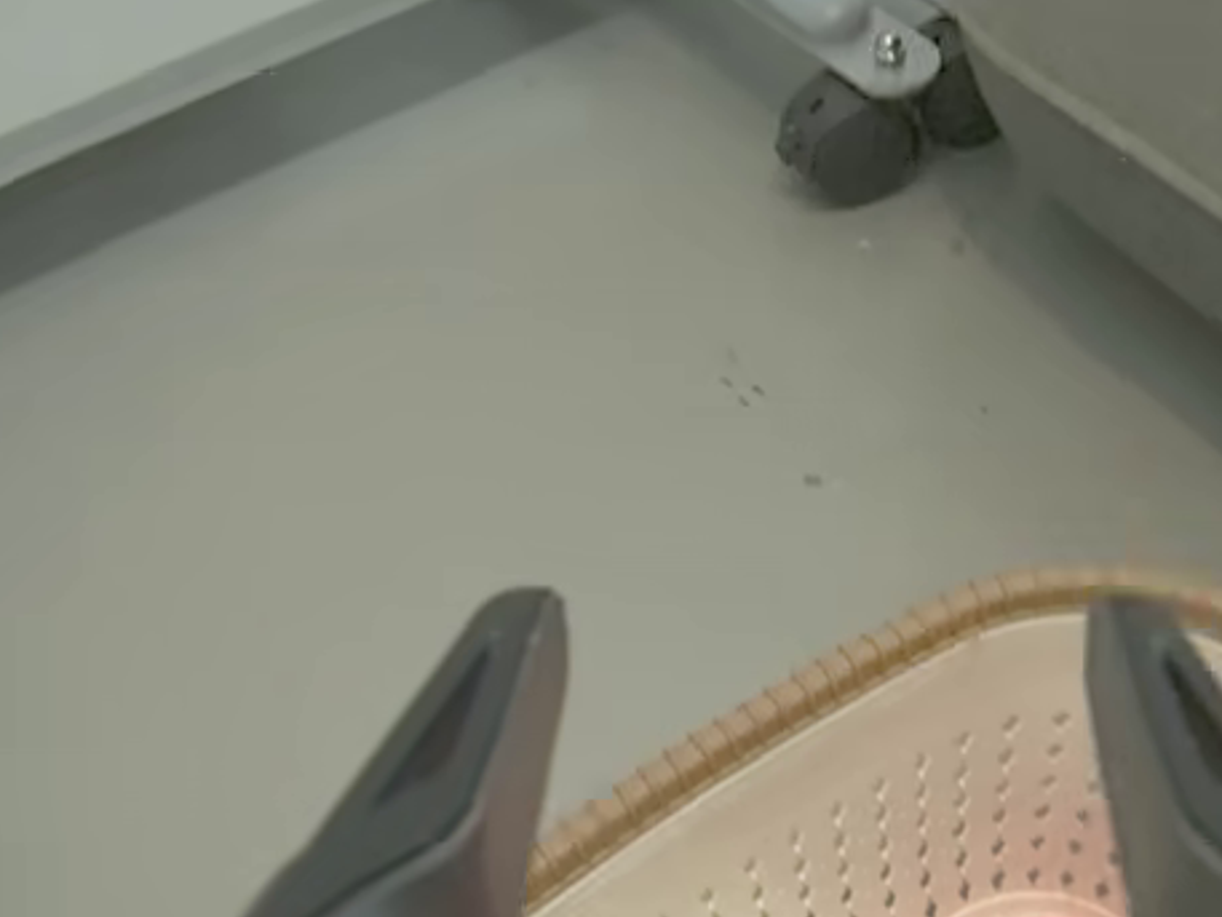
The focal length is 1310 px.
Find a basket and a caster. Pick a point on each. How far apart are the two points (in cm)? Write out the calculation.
Basket: at (814, 864), depth ≈ 32.4 cm
Caster: at (848, 143), depth ≈ 56.5 cm
Difference in the image plane ≈ 25.9 cm
Depth difference = 56.5 − 32.4 = 24.1 cm
Distance = √(difference in the image plane² + depth difference²) = √(25.9² + 24.1²) = 35.4 cm
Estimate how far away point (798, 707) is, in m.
0.28
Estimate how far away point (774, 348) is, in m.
0.55
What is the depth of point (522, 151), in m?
0.62
